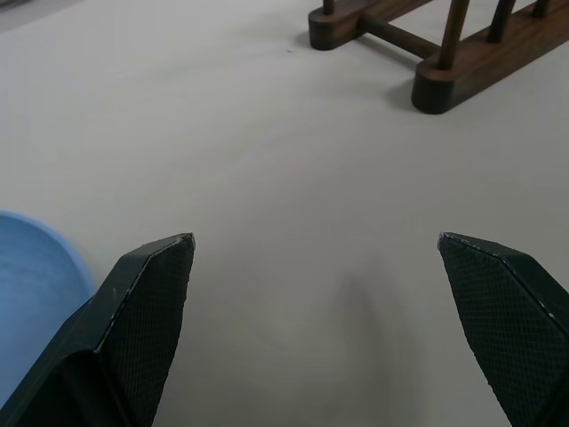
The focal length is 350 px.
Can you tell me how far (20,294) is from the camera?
0.143 metres

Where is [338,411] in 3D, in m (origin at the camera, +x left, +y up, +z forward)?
(-0.016, -0.060, 0.106)

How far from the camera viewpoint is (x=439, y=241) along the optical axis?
0.103m

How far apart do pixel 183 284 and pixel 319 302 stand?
0.056m

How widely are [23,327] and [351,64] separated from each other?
8.88 inches

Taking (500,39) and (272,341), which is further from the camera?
(500,39)

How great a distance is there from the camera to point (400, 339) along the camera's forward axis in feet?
0.380

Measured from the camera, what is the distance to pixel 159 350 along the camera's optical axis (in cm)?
7.4

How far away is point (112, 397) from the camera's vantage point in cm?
5.9

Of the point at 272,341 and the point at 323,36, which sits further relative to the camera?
the point at 323,36

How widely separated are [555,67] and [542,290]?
20.2 cm

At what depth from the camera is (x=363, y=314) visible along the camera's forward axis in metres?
0.124

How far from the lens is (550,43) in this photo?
206 millimetres

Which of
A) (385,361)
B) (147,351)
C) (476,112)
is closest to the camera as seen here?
(147,351)

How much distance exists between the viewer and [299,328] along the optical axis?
124 millimetres

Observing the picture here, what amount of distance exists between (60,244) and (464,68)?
0.691ft

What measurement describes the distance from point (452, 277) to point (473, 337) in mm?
16

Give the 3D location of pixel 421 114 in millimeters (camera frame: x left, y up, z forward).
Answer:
(-75, 55, 192)

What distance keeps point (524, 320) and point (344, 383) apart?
0.203ft

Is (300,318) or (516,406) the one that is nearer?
(516,406)

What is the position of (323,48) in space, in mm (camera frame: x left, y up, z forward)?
(-27, 117, 244)

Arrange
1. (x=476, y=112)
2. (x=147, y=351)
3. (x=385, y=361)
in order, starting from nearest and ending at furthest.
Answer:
(x=147, y=351), (x=385, y=361), (x=476, y=112)

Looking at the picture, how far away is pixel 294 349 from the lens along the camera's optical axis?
0.119 m
